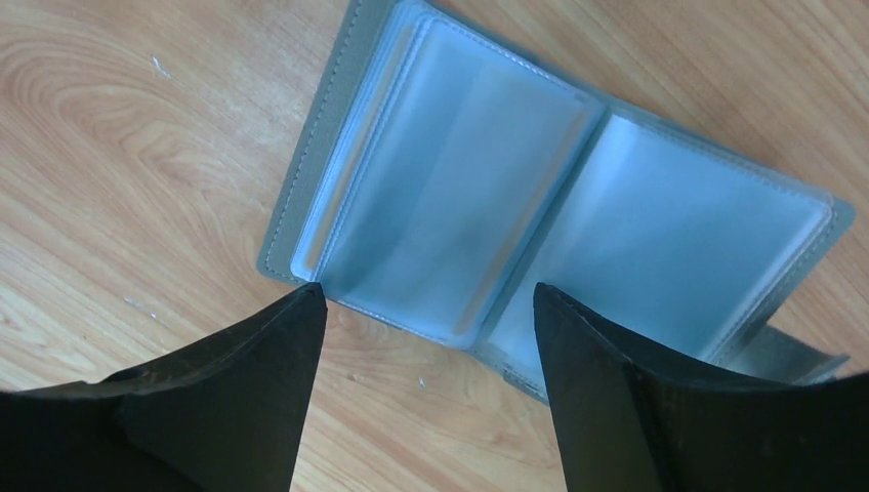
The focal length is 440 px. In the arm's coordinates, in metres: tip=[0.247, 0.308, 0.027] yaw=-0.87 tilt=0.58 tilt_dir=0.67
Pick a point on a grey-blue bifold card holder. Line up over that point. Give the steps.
Grey-blue bifold card holder: pixel (487, 181)
Spot straight below the gripper: (412, 292)
Offset right in the picture ≈ 0.024 m
Offset up in the picture ≈ 0.038 m
Picture right, in the arm's axes = (cos(yaw), sin(yaw)) = (cos(-0.87), sin(-0.87)) = (0.645, -0.764)
Picture up, in the arm's axes = (-sin(yaw), cos(yaw)) = (0.764, 0.645)
Move = offset right × picture right + offset up × picture up = 0.024 × (0.645, -0.764) + 0.038 × (0.764, 0.645) = (0.045, 0.006) m
New position = tip + move = (0.247, 0.308) + (0.045, 0.006) = (0.292, 0.314) m
Length of the move = √(0.045² + 0.006²) = 0.045 m
Lined up already (within 0.02 m)? 0.045 ≥ 0.02, so no
